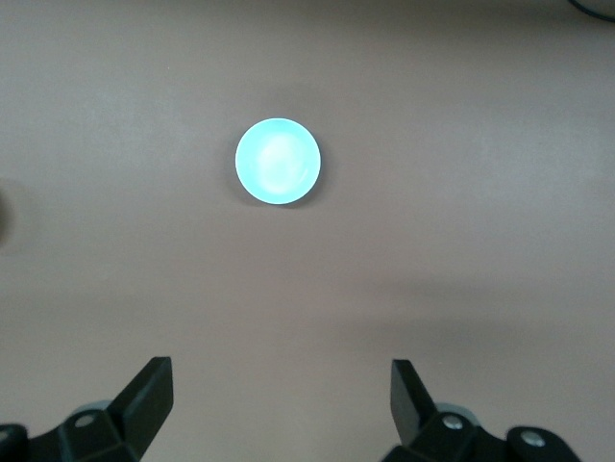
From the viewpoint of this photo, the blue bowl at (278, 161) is 56.5 cm away.
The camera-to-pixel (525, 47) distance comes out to 56.4 cm.
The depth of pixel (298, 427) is 62.1 cm.
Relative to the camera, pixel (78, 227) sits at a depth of 57.2 cm.
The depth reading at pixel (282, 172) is 56.7 cm.
